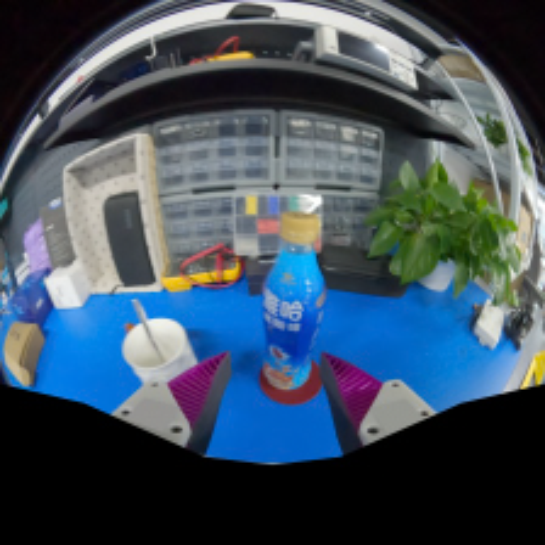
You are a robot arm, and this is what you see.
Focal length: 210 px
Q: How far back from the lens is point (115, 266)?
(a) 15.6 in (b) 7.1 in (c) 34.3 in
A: a
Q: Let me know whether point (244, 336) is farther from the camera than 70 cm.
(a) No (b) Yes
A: a
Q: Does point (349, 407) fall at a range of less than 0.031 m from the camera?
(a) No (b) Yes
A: a
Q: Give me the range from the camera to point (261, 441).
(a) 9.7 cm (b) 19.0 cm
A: b
